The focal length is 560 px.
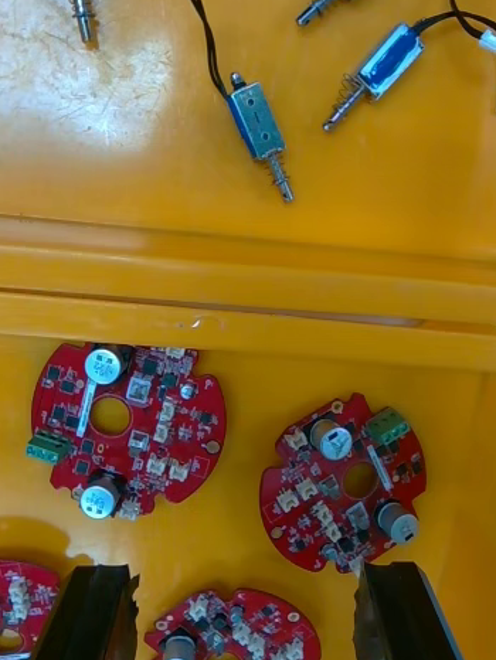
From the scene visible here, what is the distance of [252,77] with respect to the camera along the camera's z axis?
0.789ft

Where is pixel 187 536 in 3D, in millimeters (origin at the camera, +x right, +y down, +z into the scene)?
(-31, 106, 288)

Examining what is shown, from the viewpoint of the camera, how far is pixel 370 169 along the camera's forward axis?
10.08 inches

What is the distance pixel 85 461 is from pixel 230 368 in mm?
81

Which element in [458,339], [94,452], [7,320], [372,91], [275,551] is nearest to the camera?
[7,320]

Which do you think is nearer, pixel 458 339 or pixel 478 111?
pixel 458 339

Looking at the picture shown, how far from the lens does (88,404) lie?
260 millimetres

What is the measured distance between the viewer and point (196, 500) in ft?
0.929

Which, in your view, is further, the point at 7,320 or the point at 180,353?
the point at 180,353

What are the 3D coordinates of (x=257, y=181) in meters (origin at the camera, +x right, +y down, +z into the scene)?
(0.004, -0.067, 0.251)

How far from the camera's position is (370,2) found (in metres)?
0.238

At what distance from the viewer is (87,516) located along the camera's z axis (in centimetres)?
27.9

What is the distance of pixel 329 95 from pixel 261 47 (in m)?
0.036

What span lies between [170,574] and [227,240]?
176 millimetres

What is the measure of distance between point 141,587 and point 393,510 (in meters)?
0.137

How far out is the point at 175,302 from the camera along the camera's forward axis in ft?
0.649

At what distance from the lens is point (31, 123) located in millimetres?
234

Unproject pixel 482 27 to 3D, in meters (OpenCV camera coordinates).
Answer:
(0.105, -0.136, 0.245)

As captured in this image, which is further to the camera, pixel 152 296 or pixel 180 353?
pixel 180 353

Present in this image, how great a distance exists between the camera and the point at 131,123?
0.239 metres

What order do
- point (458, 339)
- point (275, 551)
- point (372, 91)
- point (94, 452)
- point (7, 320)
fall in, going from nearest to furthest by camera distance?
point (7, 320), point (458, 339), point (372, 91), point (94, 452), point (275, 551)

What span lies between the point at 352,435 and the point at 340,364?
3.7 centimetres

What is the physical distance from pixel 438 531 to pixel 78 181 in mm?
260
